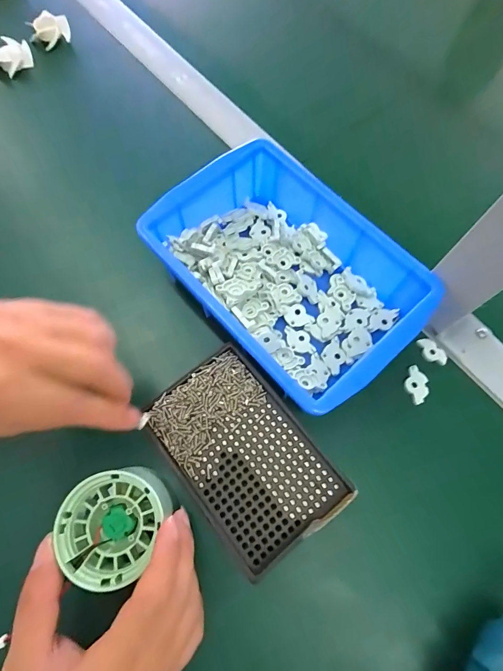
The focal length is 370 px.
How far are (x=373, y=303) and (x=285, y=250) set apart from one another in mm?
87

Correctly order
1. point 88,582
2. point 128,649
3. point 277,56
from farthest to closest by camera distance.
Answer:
point 277,56
point 88,582
point 128,649

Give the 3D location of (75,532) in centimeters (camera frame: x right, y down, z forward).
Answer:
(-10.7, 12.0, 22.4)

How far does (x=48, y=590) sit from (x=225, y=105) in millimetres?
452

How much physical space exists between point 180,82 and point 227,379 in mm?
351

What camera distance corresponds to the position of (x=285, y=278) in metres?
0.313

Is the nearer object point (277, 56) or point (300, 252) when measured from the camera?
point (300, 252)

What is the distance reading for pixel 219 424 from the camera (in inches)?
10.69

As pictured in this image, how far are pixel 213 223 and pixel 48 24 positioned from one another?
0.349m

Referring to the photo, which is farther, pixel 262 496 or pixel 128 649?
pixel 262 496

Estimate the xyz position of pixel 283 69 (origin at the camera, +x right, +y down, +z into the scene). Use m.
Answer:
(0.134, -1.100, 1.519)

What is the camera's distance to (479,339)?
0.308 metres

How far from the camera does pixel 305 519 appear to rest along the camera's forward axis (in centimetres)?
25.2

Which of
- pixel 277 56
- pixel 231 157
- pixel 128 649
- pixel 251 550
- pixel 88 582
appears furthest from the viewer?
pixel 277 56

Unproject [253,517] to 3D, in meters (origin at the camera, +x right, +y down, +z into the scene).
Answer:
(0.001, 0.125, 0.252)

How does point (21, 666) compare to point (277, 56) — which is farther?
point (277, 56)

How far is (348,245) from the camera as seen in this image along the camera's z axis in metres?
0.307

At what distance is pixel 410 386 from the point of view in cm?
29.3

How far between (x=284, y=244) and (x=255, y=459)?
181mm

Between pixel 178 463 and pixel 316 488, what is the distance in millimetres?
100

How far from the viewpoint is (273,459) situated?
265 millimetres

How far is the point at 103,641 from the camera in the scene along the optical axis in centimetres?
18.8

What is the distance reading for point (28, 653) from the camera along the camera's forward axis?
192 millimetres
